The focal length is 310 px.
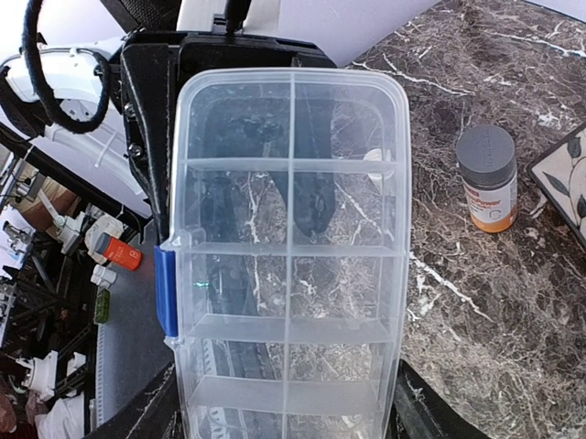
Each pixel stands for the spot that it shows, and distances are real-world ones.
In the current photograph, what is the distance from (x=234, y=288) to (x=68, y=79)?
29.3 centimetres

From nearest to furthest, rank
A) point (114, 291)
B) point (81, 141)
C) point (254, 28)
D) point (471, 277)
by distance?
1. point (254, 28)
2. point (471, 277)
3. point (81, 141)
4. point (114, 291)

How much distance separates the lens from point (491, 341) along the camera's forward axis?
229 millimetres

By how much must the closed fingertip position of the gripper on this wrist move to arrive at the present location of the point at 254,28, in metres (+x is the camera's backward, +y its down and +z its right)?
(-0.045, -0.149, -0.016)

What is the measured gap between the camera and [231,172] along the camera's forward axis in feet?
0.269

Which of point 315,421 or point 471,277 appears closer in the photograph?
point 315,421

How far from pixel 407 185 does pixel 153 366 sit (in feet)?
1.810

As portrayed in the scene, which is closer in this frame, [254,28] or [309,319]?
[309,319]

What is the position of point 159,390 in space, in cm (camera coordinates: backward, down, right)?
(-7.5, 4.8, -3.5)

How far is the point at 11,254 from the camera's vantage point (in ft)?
7.917

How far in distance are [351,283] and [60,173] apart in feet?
2.469

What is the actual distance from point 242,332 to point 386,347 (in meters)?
0.041

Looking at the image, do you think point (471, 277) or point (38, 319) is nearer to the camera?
point (471, 277)

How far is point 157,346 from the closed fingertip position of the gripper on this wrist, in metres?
0.502

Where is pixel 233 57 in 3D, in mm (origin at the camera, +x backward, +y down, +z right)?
(-126, -73, -23)

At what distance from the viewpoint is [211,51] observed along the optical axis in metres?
0.122

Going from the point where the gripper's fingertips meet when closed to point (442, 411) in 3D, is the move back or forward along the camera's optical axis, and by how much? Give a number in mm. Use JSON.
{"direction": "back", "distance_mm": 32}

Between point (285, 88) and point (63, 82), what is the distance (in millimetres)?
292

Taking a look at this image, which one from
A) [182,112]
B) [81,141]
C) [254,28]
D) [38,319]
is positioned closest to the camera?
[182,112]

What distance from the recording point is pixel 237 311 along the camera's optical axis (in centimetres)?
8.5

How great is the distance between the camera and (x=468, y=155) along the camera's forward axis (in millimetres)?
219

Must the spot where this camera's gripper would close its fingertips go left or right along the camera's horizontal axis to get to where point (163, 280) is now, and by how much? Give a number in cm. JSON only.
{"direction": "left", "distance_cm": 3.3}

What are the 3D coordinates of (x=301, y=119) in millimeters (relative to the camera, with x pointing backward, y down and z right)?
(-81, -27, 5)

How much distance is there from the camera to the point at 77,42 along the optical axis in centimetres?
44.4

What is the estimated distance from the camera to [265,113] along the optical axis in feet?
0.269

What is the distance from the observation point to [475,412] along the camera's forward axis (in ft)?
0.672

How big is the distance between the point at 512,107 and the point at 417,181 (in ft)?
0.565
